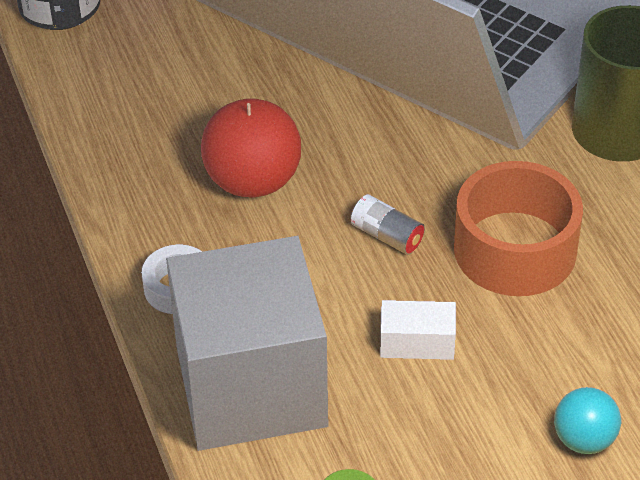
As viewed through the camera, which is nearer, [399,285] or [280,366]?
[280,366]

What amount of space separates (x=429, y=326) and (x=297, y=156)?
18.3cm

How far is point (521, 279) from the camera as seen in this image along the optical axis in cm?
123.7

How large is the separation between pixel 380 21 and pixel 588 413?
33.4cm

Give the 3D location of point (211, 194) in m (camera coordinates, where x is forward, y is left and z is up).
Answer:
(1.325, 0.083, 0.035)

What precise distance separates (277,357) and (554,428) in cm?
20.5

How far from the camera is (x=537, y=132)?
4.469ft

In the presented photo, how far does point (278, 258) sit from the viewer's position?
3.761ft

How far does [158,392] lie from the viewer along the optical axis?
3.926 ft

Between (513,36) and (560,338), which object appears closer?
(560,338)

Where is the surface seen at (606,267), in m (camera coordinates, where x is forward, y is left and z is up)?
(1.269, -0.211, -0.020)

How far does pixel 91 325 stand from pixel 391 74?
896 millimetres

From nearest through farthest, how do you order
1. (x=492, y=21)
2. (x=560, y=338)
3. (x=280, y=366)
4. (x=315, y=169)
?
1. (x=280, y=366)
2. (x=560, y=338)
3. (x=315, y=169)
4. (x=492, y=21)

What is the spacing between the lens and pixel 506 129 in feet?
4.331

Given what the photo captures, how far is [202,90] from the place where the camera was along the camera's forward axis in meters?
1.404

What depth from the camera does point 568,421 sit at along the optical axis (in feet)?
3.714

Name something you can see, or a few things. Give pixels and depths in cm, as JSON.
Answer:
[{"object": "block", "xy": [418, 330], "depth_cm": 119.5}]

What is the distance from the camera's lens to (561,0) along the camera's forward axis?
145.5 cm
